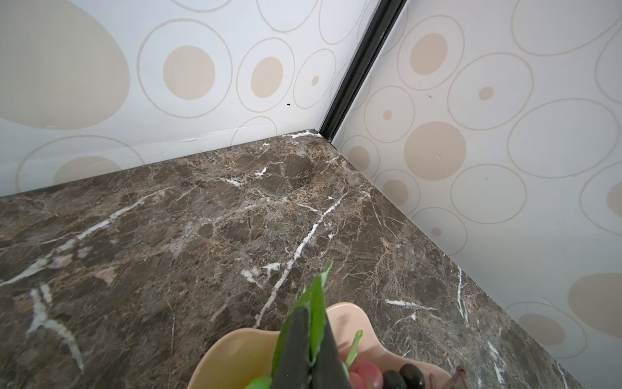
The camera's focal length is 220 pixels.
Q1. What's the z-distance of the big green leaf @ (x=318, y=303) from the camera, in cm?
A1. 8.9

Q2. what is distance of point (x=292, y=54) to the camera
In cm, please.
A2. 32.8

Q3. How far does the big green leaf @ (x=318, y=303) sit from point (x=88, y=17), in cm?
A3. 26.0

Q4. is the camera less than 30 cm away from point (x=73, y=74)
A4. yes

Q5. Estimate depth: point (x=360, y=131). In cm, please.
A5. 49.9

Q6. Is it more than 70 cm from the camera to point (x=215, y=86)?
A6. no

